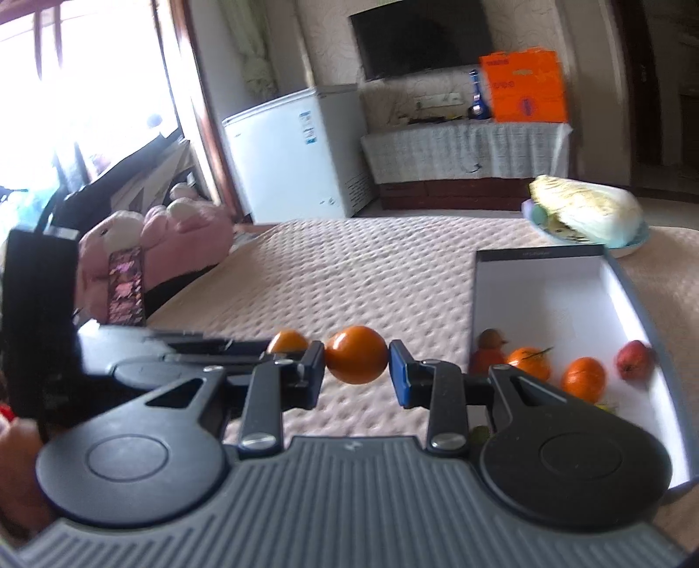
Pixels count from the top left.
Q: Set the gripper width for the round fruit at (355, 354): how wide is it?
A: 1.1 inches
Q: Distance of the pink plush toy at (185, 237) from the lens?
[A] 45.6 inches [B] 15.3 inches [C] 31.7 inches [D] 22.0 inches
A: D
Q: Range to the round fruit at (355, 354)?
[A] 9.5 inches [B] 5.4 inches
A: B
